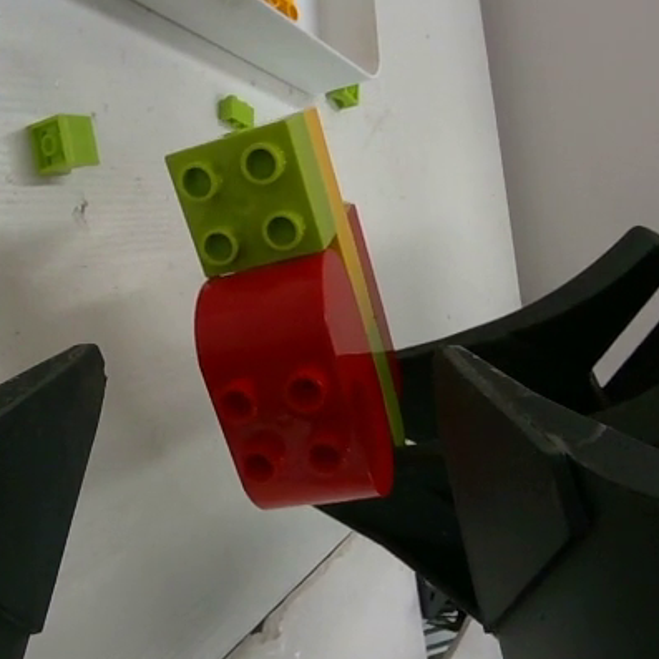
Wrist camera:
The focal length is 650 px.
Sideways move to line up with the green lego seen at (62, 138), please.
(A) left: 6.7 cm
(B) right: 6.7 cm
A
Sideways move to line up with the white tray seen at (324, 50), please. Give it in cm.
right: 1.7 cm
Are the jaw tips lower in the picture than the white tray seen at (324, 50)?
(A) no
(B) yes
B
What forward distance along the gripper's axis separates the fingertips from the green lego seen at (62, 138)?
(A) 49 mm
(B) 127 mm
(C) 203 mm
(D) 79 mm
D
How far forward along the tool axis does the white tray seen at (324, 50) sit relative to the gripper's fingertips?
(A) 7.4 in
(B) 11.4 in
A
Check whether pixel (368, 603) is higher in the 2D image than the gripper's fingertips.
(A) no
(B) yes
A
